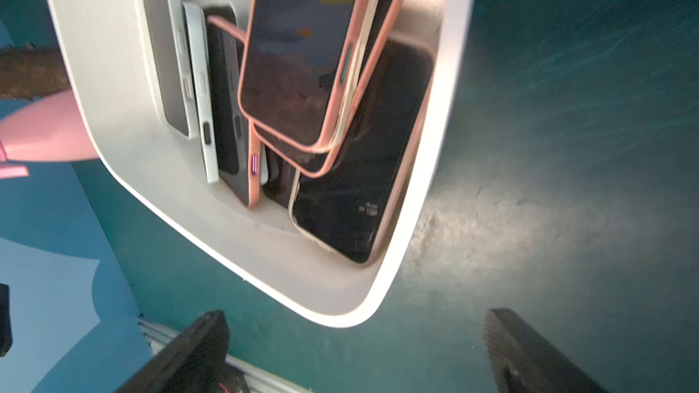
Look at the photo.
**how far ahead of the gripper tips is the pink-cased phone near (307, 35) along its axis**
Still 0.111 m.

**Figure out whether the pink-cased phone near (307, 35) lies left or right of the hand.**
left

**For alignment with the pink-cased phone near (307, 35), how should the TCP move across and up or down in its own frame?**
Go 0.029 m to the left and 0.078 m up.

